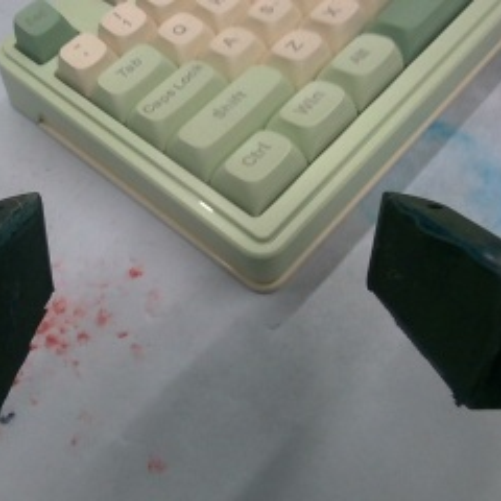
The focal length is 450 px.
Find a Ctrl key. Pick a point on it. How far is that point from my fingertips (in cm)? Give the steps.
Where the fingertips would meet: pixel (208, 231), depth ≈ 10.8 cm
Ctrl key: pixel (266, 163), depth ≈ 12.2 cm
Ahead = object depth − fingertip depth = 12.2 − 10.8 = 1.4 cm
Right of the fingertips ≈ 1.6 cm
Down from the fingertips ≈ -1.9 cm
Distance = √(ahead² + right² + down²) = √(1.4² + 1.6² + (-1.9)²) = 2.9 cm
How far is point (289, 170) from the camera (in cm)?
12.5
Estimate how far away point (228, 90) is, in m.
0.14
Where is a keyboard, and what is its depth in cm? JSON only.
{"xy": [245, 107], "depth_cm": 13.3}
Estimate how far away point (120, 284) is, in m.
0.15
